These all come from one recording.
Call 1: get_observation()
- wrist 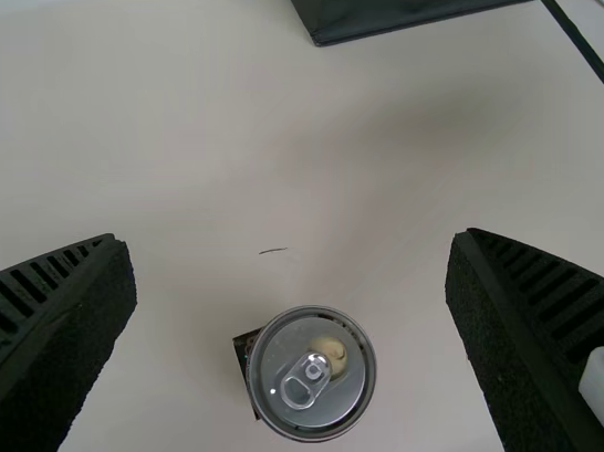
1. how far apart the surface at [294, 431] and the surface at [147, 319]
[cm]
19.1 centimetres.
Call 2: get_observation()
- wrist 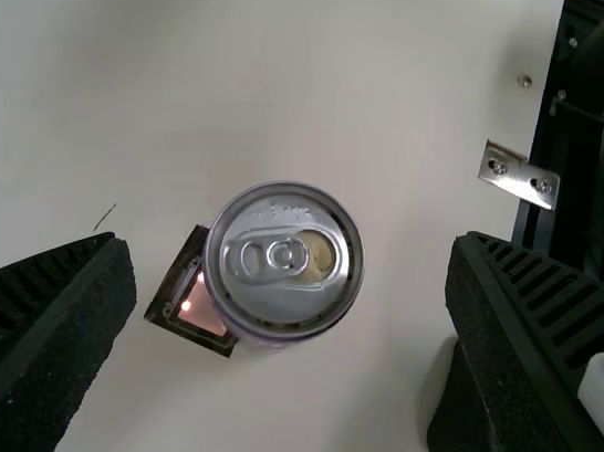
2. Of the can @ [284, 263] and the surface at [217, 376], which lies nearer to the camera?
The can @ [284, 263].
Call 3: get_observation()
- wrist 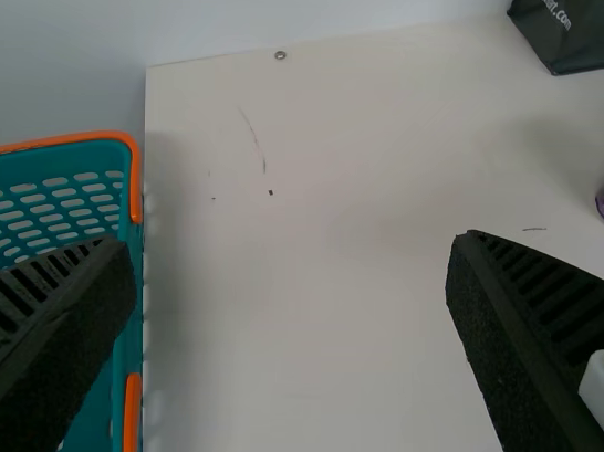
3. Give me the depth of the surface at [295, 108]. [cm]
48.8 centimetres.
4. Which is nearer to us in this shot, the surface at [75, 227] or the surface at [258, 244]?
The surface at [258, 244].
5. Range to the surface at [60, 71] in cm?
52.1 centimetres.
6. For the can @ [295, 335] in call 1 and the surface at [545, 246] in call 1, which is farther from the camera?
The surface at [545, 246] in call 1.
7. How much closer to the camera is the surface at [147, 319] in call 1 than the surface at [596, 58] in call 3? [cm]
14.8 centimetres.
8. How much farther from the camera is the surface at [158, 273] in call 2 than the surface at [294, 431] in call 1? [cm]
11.1 centimetres.
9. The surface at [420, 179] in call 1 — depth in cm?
38.5 centimetres.
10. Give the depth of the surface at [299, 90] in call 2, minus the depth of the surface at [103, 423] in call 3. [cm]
-13.0 centimetres.
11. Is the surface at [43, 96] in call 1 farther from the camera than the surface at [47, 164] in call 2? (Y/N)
Y.
